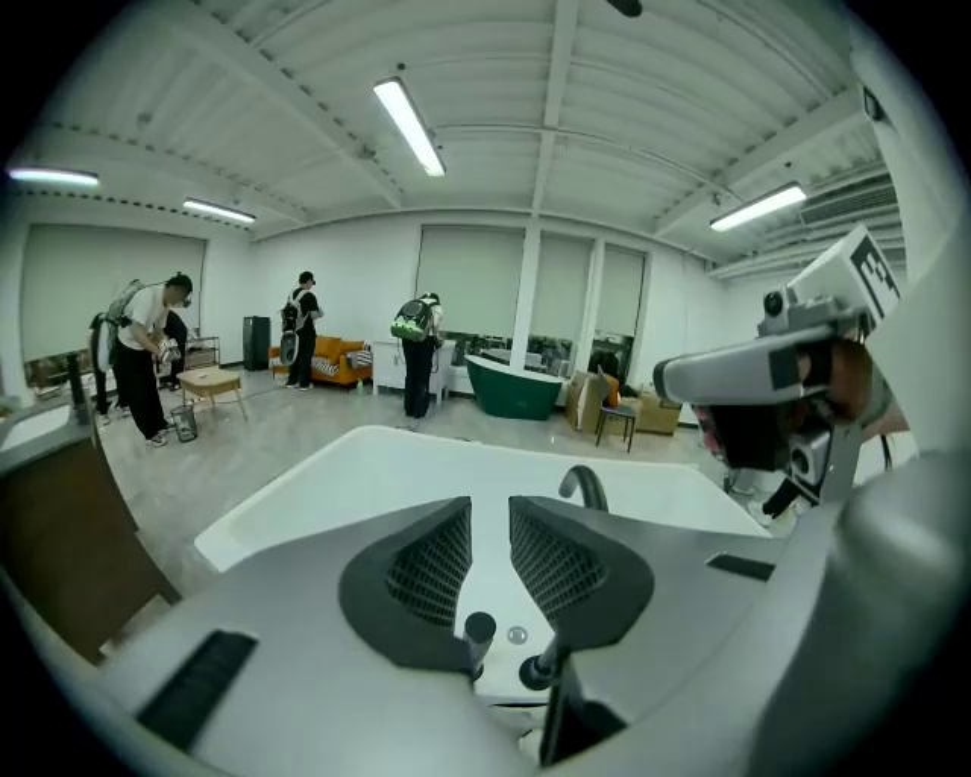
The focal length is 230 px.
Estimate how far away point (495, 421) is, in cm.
253.6
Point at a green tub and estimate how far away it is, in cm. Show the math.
Pixel: (507, 392)
Edge pixels: (470, 382), (554, 404)
Apparent size = √((554 − 470)² + (404 − 382)²) = 87 px
Physical size ≈ 102.9 cm
Depth = focal length × physical size ÷ apparent size = 230 × 102.9 ÷ 87 = 272.0 cm
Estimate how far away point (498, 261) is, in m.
2.954
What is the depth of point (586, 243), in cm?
280.4
